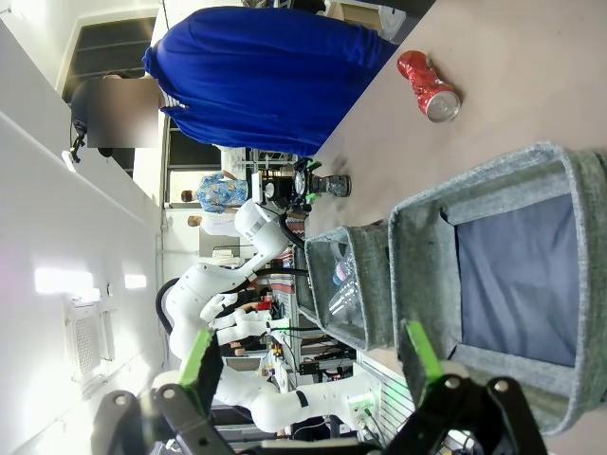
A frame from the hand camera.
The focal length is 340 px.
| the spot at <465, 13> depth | 0.35 metres |
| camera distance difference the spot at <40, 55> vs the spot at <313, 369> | 0.36 metres |
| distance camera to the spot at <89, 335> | 2.62 metres |
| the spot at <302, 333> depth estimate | 2.41 metres |
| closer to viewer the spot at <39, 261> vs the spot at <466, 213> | The spot at <466, 213> |
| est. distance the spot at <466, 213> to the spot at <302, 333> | 2.16 metres |
